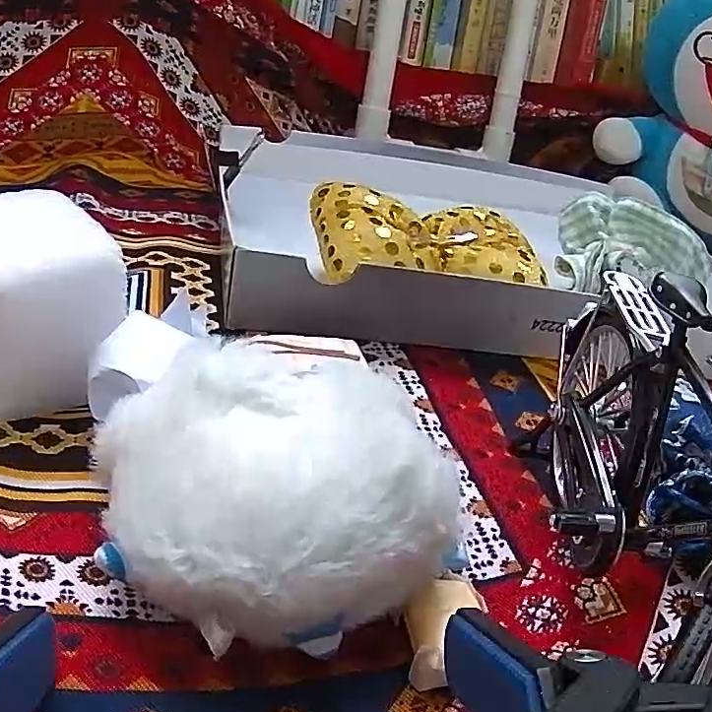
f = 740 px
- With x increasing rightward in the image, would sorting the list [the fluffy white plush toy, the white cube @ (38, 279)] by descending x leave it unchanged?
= yes
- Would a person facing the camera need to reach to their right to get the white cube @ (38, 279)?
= yes
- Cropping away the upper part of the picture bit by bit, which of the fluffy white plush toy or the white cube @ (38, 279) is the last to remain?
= the fluffy white plush toy
